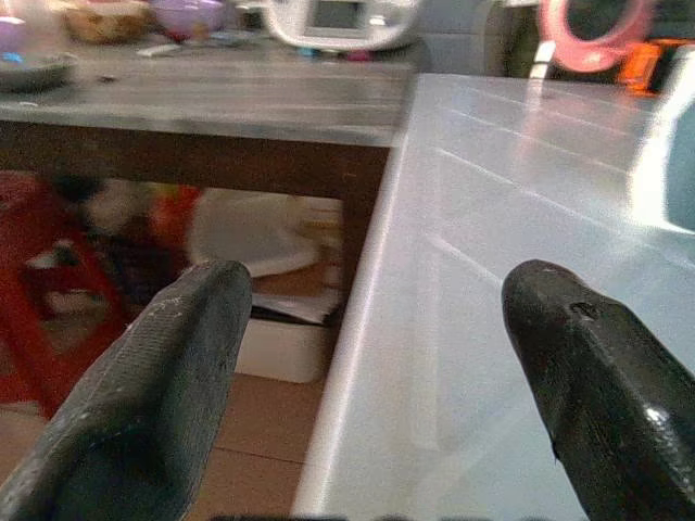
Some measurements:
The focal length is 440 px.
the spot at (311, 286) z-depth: 92.5 cm.
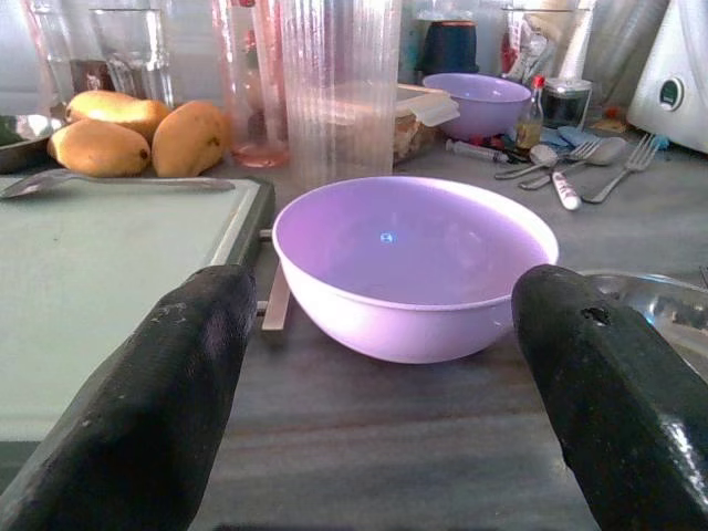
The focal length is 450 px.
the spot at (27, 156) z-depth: 43.5 cm.
